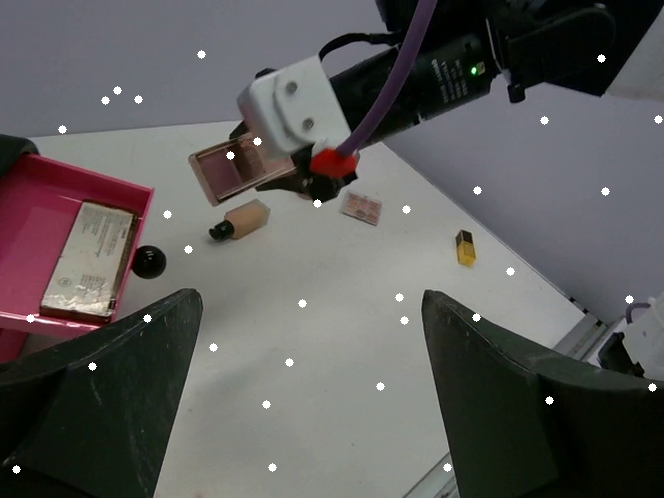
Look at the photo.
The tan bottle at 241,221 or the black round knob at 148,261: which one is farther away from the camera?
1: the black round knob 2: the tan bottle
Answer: 2
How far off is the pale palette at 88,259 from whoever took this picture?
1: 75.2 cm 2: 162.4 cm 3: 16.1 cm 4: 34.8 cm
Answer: 4
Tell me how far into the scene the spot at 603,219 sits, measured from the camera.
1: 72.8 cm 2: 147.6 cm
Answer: 1
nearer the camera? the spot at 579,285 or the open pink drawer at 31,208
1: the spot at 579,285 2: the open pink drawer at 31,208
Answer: 2
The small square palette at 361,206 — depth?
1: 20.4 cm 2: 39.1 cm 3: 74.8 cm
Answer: 3
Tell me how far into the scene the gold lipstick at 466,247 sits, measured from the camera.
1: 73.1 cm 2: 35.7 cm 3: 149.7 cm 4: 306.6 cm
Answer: 1
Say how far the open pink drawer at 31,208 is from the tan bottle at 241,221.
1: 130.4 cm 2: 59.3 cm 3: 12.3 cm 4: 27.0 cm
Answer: 4
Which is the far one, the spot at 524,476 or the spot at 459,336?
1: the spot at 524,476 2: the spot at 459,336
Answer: 2
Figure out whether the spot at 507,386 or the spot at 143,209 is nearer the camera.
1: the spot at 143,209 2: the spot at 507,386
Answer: 2
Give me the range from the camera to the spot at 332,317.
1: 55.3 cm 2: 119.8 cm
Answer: 1
